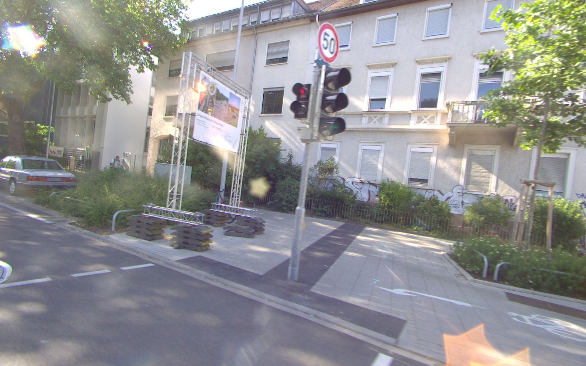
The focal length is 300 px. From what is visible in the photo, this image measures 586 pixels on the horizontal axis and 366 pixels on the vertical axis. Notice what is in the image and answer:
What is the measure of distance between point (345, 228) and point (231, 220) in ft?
14.5

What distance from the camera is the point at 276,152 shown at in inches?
578

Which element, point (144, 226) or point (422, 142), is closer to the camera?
point (144, 226)

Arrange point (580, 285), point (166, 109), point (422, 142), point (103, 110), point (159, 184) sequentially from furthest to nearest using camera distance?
point (103, 110) → point (166, 109) → point (422, 142) → point (159, 184) → point (580, 285)

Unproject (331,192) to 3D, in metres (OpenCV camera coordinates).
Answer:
(1.76, 0.04, 14.31)

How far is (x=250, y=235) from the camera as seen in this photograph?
8027mm

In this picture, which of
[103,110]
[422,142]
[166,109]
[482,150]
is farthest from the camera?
[103,110]

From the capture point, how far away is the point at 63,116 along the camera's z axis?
35040mm

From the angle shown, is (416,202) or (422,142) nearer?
(416,202)

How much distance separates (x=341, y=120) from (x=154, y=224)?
458 cm

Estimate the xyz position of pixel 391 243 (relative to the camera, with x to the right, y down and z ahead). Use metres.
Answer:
(3.13, 1.62, 9.75)

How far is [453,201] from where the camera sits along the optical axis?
14290 mm

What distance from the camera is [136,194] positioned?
8.41m

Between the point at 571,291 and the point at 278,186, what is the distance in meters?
11.0

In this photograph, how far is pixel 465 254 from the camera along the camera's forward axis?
6.97 m

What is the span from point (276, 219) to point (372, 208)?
217 inches

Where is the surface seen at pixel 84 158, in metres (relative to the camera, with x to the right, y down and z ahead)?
(-20.65, -3.09, 29.59)

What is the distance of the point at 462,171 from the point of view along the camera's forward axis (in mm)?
14178

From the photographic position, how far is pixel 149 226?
656 centimetres

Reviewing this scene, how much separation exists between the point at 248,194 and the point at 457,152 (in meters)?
10.2

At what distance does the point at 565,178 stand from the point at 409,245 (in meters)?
8.27

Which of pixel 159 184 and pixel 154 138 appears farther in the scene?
pixel 154 138

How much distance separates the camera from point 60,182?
11.4 m
